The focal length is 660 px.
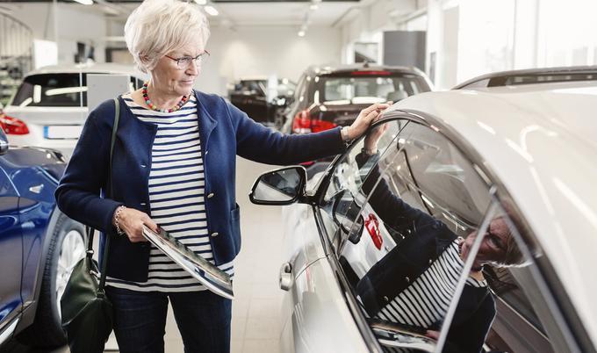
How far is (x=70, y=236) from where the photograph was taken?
321cm

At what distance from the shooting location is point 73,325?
5.62 ft

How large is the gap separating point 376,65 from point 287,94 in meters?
12.3

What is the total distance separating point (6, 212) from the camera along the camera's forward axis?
2.45 metres

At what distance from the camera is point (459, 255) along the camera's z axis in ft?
3.30

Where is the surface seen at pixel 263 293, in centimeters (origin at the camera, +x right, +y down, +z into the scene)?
(-22, 73, 411)

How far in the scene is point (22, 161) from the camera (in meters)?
2.83

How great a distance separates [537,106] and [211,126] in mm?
931

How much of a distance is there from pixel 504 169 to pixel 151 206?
1.04 metres

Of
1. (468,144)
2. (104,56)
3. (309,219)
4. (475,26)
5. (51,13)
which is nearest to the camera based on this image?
(468,144)

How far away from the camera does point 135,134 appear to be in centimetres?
169

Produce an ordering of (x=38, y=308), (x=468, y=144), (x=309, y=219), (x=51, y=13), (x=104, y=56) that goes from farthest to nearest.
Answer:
(x=104, y=56)
(x=51, y=13)
(x=38, y=308)
(x=309, y=219)
(x=468, y=144)

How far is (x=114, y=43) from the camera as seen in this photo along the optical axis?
80.4ft

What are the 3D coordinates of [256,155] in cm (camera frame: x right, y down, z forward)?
(-13, -6, 201)

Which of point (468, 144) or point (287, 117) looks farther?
point (287, 117)

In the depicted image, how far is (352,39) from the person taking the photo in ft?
77.0

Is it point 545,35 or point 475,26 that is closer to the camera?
point 545,35

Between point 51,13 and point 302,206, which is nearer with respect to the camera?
point 302,206

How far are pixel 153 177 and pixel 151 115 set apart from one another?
0.17m

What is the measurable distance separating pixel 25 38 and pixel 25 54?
4.39 ft

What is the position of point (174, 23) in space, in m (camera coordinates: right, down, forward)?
(-0.31, -0.38, 1.64)

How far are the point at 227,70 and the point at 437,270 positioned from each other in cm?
2707

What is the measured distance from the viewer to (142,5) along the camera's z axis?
1696mm
